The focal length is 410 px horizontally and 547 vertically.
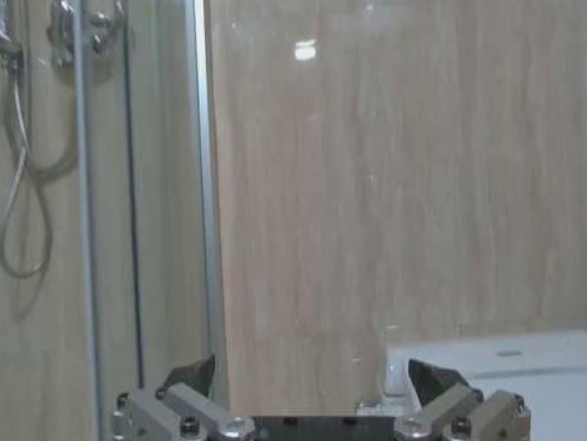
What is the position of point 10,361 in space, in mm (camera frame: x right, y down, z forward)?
(-706, 264, 993)

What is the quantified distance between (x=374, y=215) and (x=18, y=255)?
0.886 metres

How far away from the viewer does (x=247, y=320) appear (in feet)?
3.068

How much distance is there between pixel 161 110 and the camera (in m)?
0.737

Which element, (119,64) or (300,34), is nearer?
(119,64)

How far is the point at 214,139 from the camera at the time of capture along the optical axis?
3.198 ft

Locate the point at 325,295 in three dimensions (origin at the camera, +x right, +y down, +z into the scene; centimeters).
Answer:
(7.0, 13.0, 93.1)

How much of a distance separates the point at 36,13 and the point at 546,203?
50.89 inches

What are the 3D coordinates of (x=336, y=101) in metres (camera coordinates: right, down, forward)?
(0.099, -0.212, 0.979)

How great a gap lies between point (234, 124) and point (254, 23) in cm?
19.5

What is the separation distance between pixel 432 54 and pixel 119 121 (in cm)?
72.4

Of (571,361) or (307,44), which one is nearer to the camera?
(571,361)

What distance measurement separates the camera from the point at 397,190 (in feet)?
3.108

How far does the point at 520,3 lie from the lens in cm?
96.5

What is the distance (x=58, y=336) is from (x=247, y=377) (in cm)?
48.7

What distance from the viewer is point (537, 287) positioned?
2.937 ft

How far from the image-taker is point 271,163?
0.974 m

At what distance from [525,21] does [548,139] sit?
218mm

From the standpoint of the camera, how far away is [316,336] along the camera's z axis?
921 millimetres

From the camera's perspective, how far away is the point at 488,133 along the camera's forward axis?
94.2cm
